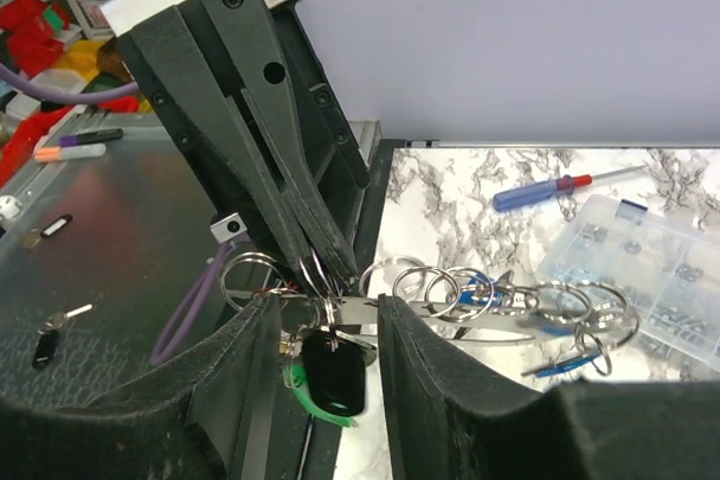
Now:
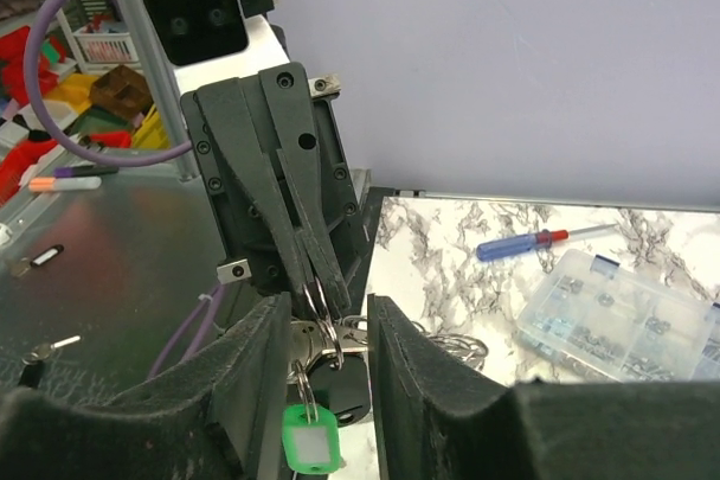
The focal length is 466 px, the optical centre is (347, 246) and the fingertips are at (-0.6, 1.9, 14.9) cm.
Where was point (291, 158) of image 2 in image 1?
[260, 98]
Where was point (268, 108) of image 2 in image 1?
[219, 38]
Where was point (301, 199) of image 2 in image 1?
[279, 151]
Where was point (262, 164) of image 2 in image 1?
[226, 112]
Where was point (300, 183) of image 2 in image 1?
[274, 129]
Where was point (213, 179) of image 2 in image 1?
[180, 133]
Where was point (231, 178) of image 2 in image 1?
[196, 134]
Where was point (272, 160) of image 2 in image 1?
[239, 104]
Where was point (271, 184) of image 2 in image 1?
[242, 136]
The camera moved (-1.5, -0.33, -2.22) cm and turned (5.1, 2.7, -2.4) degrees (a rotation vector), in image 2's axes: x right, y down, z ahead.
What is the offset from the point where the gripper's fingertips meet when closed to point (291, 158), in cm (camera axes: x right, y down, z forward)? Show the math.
In image 1: (260, 98)
Lens distortion: small
Corrected for the turn = (260, 98) rotated by (-5.1, -2.7, 2.4) degrees = (245, 137)
Shift in x = 245 − 291 = -46 px
Pixels from centre = 245 − 347 = -102 px
Depth = (focal length × move right − pixels from centre × move ahead) ÷ shift = (466 × (-1.5) − (-102) × (-2.22)) ÷ (-46) = (-699 − 226.44) ÷ (-46) = -925.44 ÷ (-46) = 20.1 cm
Right of the camera = (x − centre x) × depth ÷ focal length = (291 − 347) × 20.1 ÷ 466 = -2.4 cm
Down from the camera = (y − centre y) × depth ÷ focal length = (158 − 246) × 20.1 ÷ 466 = -3.8 cm
From the fingertips = (right, down, depth) − fingertips = (-2.4, -3.8, 20.1) − (-0.6, 1.9, 14.9) = (-1.8, -5.7, 5.2) cm
Would closing now pinch that exact spot? no
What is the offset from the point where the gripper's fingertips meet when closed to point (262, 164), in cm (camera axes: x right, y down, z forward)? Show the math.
In image 1: (226, 112)
Lens distortion: small
Corrected for the turn = (226, 112) rotated by (-5.1, -2.7, 2.4) degrees = (210, 149)
Shift in x = 210 − 262 = -52 px
Pixels from centre = 210 − 347 = -137 px
Depth = (focal length × move right − pixels from centre × move ahead) ÷ shift = (466 × (-1.5) − (-137) × (-2.22)) ÷ (-52) = (-699 − 304.14) ÷ (-52) = -1003.14 ÷ (-52) = 19.3 cm
Right of the camera = (x − centre x) × depth ÷ focal length = (262 − 347) × 19.3 ÷ 466 = -3.5 cm
Down from the camera = (y − centre y) × depth ÷ focal length = (164 − 246) × 19.3 ÷ 466 = -3.4 cm
From the fingertips = (right, down, depth) − fingertips = (-3.5, -3.4, 19.3) − (-0.6, 1.9, 14.9) = (-2.9, -5.3, 4.4) cm
Would closing now pinch that exact spot? no
